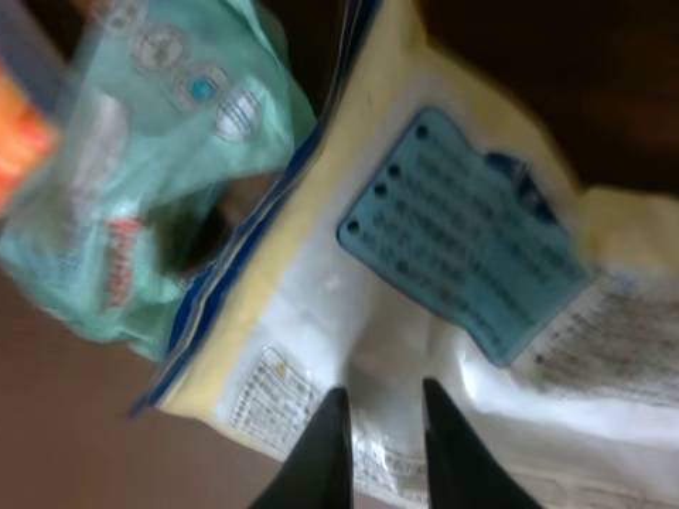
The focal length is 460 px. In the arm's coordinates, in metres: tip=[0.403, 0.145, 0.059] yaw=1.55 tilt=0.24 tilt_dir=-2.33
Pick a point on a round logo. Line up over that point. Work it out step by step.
Round logo: pixel (159, 47)
Where the gripper would land: (405, 303)
Error right in the picture: about -0.058 m
Error up in the picture: about 0.077 m
Picture right, in the arm's axes = (cos(yaw), sin(yaw)) = (cos(1.55), sin(1.55)) = (0.021, 1.000)
Picture up, in the arm's axes = (-sin(yaw), cos(yaw)) = (-1.000, 0.021)
Move = error right * picture right + error up * picture up = -0.058 * (0.021, 1.000) + 0.077 * (-1.000, 0.021) = (-0.078, -0.056) m
Target = tip + move = (0.403, 0.145) + (-0.078, -0.056) = (0.325, 0.089) m
Distance to move = sqrt((-0.078)^2 + (-0.056)^2) = 0.096 m
Lined up to begin with (within 0.02 m)? 0.096 >= 0.02, so no
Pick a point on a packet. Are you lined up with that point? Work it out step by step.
Packet: pixel (608, 316)
Where the gripper would land: (405, 303)
Error right in the picture: about 0.058 m
Error up in the picture: about 0.008 m (measured parallel to the ground, though from here the point appears below the landing spot)
Picture right, in the arm's axes = (cos(yaw), sin(yaw)) = (cos(1.55), sin(1.55)) = (0.021, 1.000)
Picture up, in the arm's axes = (-sin(yaw), cos(yaw)) = (-1.000, 0.021)
Move = error right * picture right + error up * picture up = 0.058 * (0.021, 1.000) + 0.008 * (-1.000, 0.021) = (-0.007, 0.058) m
Target = tip + move = (0.403, 0.145) + (-0.007, 0.058) = (0.396, 0.203) m
Distance to move = sqrt((-0.007)^2 + 0.058^2) = 0.058 m
Lined up (within 0.02 m)? 0.058 >= 0.02, so no
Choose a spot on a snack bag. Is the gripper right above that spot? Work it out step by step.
Snack bag: pixel (191, 112)
Where the gripper would land: (405, 303)
Error right in the picture: about -0.048 m
Error up in the picture: about 0.062 m
Picture right, in the arm's axes = (cos(yaw), sin(yaw)) = (cos(1.55), sin(1.55)) = (0.021, 1.000)
Picture up, in the arm's axes = (-sin(yaw), cos(yaw)) = (-1.000, 0.021)
Move = error right * picture right + error up * picture up = -0.048 * (0.021, 1.000) + 0.062 * (-1.000, 0.021) = (-0.063, -0.047) m
Target = tip + move = (0.403, 0.145) + (-0.063, -0.047) = (0.340, 0.098) m
Distance to move = sqrt((-0.063)^2 + (-0.047)^2) = 0.079 m
Lined up (within 0.02 m)? 0.079 >= 0.02, so no
